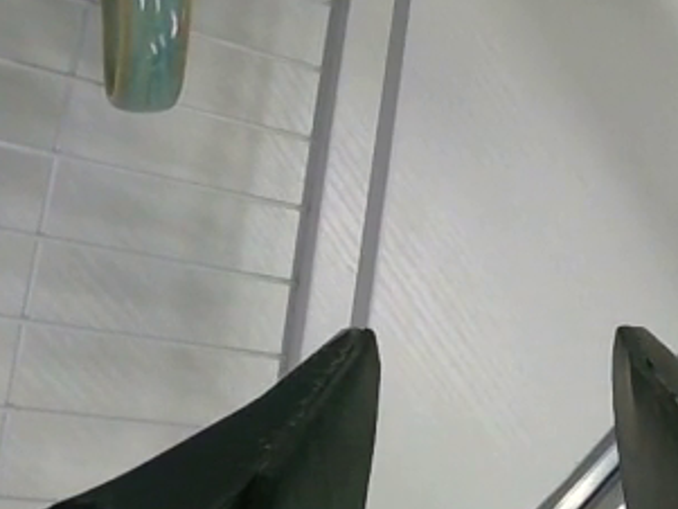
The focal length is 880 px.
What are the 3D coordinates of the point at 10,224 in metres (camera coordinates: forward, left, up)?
(0.329, 0.113, 0.011)

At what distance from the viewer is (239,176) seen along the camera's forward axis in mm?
357

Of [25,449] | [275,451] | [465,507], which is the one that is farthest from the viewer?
[465,507]

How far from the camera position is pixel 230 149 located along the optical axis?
0.356 m

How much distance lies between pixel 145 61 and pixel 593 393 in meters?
0.261

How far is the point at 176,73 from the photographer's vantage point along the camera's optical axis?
257 millimetres

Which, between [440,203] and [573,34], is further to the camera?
[573,34]

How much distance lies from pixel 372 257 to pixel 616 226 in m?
0.194

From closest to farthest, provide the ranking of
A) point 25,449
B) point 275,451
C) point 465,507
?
point 275,451 → point 25,449 → point 465,507

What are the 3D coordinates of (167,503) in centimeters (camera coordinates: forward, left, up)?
(8.2, 1.5, -2.2)

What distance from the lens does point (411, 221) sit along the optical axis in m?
0.381

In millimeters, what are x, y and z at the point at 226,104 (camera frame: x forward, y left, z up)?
(356, 43, 59)

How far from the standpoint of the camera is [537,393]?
39.6cm

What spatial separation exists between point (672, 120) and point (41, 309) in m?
0.306

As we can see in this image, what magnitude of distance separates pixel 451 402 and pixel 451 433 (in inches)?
0.53

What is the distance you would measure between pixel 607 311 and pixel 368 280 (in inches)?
7.46

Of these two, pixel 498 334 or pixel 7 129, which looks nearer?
pixel 7 129

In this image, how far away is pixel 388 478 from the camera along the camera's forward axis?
37.0 centimetres

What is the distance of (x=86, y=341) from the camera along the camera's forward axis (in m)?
0.335

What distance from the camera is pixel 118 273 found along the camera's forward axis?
339 millimetres

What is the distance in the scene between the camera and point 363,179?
374 millimetres

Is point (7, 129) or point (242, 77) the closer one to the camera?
point (7, 129)

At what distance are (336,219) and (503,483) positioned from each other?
0.457ft
